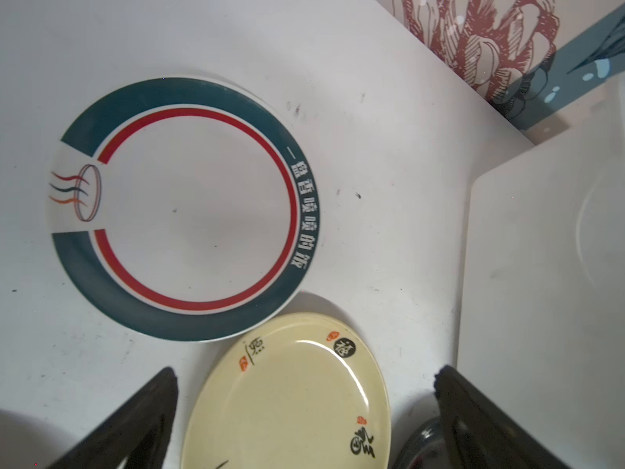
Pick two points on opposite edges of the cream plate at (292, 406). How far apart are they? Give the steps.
Physical span: about 14.1 cm
Edges: (201, 391), (386, 391)
Span in pixels = 386 - 201 = 185 px
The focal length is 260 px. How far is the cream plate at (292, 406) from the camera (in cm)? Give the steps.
Distance = focal length * physical span / span in pixels = 260 * 14.1 / 185 = 19.8 cm
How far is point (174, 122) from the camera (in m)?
0.20
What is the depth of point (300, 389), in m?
0.20
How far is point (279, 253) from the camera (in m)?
0.21
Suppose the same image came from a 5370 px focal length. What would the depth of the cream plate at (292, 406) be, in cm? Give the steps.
Distance = focal length * physical span / span in pixels = 5370 * 14.1 / 185 = 409.3 cm
